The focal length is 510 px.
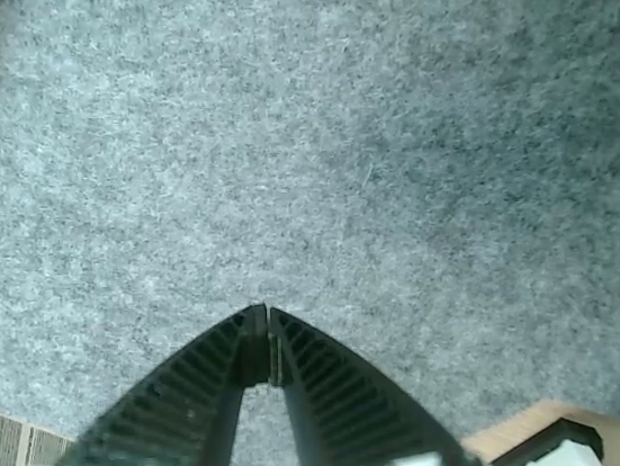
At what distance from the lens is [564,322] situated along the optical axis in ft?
0.583

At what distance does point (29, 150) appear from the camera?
0.184 m

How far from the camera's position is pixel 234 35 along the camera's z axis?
0.165 m

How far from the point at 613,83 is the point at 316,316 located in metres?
0.122

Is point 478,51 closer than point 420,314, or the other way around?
point 478,51

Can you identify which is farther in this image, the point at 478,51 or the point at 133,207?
the point at 133,207

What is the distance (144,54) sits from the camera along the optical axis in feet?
0.556

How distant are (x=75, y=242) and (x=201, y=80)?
0.260ft

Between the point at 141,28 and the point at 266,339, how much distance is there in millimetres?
113

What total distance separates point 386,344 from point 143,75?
128 millimetres

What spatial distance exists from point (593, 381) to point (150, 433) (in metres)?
0.160

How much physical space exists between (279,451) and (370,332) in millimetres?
67

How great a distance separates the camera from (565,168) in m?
0.165

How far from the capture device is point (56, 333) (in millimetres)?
204

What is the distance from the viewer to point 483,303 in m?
0.180

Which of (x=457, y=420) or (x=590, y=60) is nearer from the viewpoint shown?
(x=590, y=60)

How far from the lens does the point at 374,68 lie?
16.3 cm

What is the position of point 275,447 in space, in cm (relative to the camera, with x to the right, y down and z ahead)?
(-1.4, 8.8, 20.9)

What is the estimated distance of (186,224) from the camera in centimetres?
18.5

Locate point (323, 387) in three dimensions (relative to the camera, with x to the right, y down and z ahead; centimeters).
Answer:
(0.3, 3.0, 10.0)

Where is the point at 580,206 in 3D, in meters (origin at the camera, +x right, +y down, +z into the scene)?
(0.087, -0.009, 0.168)
